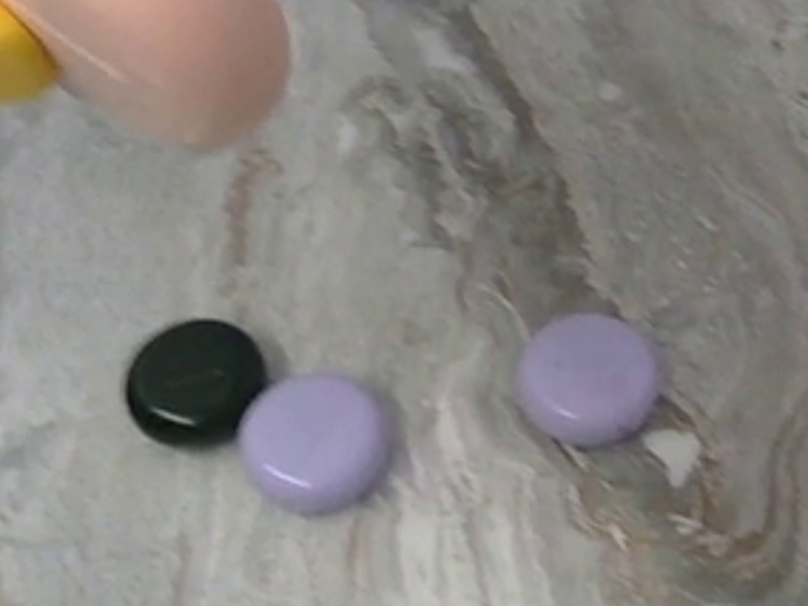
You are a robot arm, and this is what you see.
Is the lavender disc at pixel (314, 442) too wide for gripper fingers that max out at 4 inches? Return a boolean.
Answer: False
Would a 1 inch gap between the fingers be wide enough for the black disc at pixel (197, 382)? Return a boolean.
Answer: False
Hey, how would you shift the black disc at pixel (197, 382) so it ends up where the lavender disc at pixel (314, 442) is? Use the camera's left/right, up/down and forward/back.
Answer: Right: 1.7 inches, down: 0.7 inches, back: 0.6 inches.
